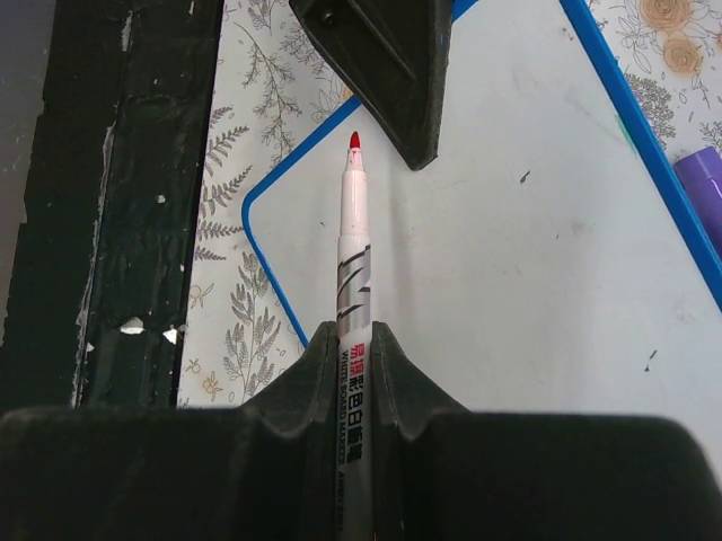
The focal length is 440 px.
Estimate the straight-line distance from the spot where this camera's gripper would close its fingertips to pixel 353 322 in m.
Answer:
0.028

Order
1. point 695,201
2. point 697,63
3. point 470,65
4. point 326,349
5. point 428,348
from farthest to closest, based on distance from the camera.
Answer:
1. point 697,63
2. point 695,201
3. point 428,348
4. point 470,65
5. point 326,349

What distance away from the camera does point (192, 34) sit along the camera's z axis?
32.8 cm

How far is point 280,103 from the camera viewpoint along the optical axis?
0.320 metres

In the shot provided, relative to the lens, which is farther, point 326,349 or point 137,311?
point 137,311

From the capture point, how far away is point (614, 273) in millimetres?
161

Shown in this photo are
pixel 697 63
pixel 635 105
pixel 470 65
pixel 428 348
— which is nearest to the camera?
pixel 635 105

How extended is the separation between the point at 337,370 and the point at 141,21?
350 millimetres

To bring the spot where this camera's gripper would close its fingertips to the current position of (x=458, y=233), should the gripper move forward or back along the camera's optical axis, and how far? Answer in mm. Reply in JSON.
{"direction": "forward", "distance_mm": 47}

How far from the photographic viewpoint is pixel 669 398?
0.525 feet

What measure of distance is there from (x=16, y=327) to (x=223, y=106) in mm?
209

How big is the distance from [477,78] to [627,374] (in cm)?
12.8

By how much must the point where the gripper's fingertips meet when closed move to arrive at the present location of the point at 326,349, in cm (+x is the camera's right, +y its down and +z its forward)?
(-0.7, -0.1, -3.9)

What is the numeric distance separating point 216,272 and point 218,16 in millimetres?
195

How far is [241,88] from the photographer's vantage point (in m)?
0.321

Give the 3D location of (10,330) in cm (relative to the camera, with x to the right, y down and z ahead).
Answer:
(-23.9, 3.8, 29.9)

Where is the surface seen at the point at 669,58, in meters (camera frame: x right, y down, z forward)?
(0.233, -0.164, 0.331)

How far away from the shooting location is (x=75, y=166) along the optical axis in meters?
0.313

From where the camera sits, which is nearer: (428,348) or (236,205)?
(428,348)

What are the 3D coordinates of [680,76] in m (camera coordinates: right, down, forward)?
(0.240, -0.150, 0.329)

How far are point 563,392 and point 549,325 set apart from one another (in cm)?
3.1

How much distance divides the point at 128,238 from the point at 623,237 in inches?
11.80

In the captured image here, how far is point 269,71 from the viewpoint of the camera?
32.3 cm

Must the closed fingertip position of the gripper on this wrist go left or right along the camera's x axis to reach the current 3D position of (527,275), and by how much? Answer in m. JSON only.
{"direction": "right", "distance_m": 0.070}

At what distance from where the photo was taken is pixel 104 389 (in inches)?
11.73

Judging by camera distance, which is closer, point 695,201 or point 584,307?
point 584,307

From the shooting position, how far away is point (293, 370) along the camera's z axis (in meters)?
0.098
